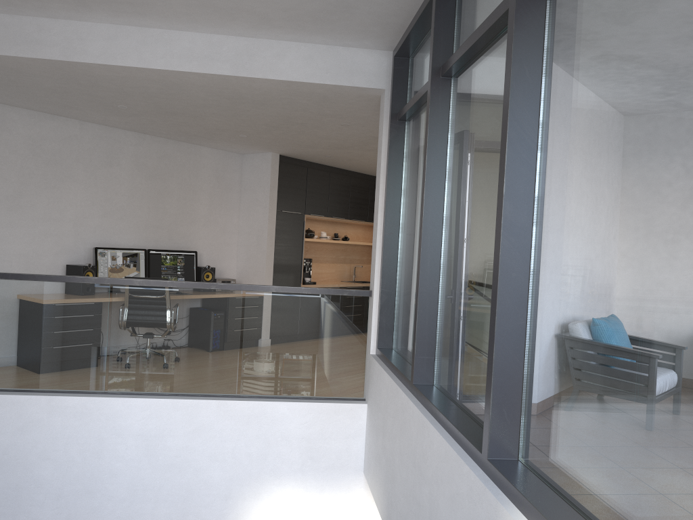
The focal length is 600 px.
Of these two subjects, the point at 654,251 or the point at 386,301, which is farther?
the point at 386,301

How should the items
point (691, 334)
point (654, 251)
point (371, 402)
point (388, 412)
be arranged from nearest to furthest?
1. point (691, 334)
2. point (654, 251)
3. point (388, 412)
4. point (371, 402)

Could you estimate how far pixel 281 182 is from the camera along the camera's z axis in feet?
27.8

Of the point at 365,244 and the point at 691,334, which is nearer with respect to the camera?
the point at 691,334

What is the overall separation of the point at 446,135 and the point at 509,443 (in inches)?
73.4

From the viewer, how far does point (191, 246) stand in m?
8.05

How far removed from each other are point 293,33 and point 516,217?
2.87 meters

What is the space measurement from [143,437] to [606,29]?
4.16 meters

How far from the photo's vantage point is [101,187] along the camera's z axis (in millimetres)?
7003

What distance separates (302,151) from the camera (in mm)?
8066

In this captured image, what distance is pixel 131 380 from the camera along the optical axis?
466 cm

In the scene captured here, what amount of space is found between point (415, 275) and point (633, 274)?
8.22 feet

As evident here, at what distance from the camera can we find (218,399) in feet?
15.4

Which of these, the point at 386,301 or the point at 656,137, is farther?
the point at 386,301

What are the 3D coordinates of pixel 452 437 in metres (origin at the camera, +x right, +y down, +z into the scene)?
(0.48, 0.80, 2.71)

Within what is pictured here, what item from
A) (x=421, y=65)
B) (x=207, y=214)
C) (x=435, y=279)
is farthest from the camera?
(x=207, y=214)

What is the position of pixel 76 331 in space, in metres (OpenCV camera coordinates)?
(-2.07, 0.55, 4.60)

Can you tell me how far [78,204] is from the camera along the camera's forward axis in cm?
680

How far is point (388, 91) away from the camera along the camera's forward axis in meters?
4.74

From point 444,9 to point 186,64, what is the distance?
209cm

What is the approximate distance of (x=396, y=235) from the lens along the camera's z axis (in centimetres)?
472

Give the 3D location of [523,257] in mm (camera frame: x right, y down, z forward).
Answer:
(669, -9, 2270)

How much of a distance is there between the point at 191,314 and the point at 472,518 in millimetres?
3015
